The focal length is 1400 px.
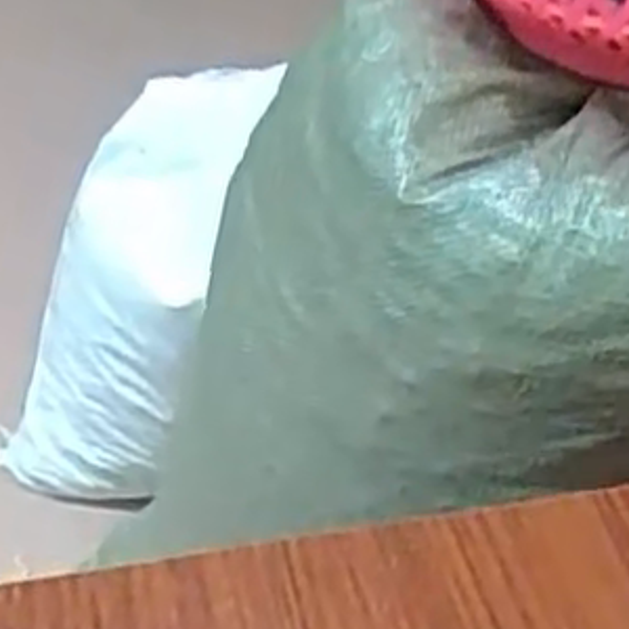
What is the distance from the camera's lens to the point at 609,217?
0.597 metres

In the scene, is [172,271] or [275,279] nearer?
[275,279]

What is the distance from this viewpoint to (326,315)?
0.687 meters

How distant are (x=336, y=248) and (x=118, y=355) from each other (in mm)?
407

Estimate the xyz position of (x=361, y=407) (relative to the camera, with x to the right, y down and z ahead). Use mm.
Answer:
(23, 45, 678)

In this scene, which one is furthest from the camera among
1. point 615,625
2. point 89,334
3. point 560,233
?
point 89,334

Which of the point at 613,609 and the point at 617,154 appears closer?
the point at 613,609

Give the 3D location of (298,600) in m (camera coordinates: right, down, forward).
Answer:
(-0.004, 0.076, 0.374)

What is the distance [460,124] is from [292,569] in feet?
1.057

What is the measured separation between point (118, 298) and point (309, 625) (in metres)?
0.672

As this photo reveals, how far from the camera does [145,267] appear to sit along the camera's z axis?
1.144 meters

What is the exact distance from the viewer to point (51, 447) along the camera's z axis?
3.708ft

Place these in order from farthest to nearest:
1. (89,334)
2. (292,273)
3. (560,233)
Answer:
(89,334) → (292,273) → (560,233)

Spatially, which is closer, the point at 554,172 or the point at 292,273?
the point at 554,172

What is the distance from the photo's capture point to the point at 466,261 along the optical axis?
2.017ft

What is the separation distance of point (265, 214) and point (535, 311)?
6.89 inches

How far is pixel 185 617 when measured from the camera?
366 mm

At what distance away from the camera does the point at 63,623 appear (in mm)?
366

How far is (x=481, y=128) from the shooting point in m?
0.653

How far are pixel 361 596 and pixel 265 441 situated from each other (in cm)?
35.5

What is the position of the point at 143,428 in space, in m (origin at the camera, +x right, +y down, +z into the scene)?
(-0.127, 0.086, 1.070)

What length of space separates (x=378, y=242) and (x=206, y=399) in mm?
171

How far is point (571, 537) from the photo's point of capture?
392 millimetres
